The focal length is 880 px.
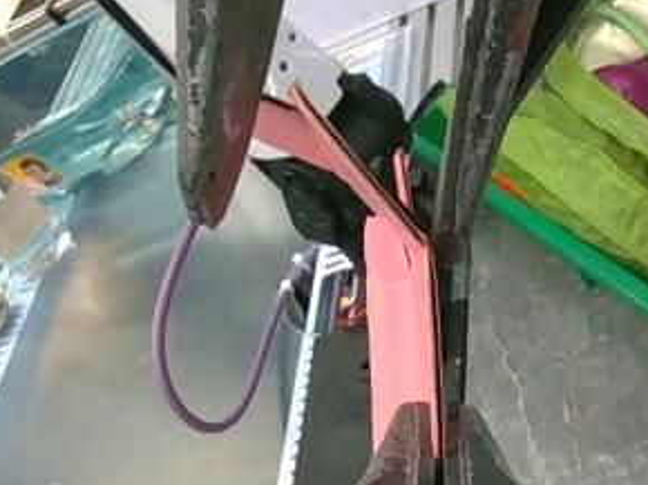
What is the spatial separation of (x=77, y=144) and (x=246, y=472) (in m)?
0.511

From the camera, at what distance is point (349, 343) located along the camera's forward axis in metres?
0.597

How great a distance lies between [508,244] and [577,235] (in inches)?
4.52

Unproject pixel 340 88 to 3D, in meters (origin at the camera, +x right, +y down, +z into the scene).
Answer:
(0.011, -0.088, 0.519)

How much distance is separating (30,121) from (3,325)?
0.470 metres

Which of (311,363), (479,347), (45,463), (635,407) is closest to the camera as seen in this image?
(635,407)

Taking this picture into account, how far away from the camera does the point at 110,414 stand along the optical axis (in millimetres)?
704

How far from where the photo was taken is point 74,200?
3.198 feet

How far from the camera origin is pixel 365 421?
0.548 m

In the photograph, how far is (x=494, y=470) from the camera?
0.107m

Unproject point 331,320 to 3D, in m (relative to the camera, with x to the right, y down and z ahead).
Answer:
(0.007, 0.057, 0.630)

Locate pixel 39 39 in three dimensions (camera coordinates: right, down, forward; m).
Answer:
(-0.380, -0.273, 1.276)

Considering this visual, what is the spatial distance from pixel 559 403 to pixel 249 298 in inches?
11.60

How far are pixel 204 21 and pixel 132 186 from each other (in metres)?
0.817

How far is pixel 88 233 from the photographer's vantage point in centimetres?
91.2

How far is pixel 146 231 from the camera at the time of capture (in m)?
0.849

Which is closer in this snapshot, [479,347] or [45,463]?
[479,347]

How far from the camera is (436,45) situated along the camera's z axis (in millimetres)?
777

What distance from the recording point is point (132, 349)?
29.27 inches

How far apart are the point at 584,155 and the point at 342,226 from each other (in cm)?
17.1

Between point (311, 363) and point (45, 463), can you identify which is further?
point (45, 463)

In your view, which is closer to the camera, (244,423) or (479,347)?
(479,347)

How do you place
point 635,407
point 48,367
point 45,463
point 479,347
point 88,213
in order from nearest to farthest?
1. point 635,407
2. point 479,347
3. point 45,463
4. point 48,367
5. point 88,213
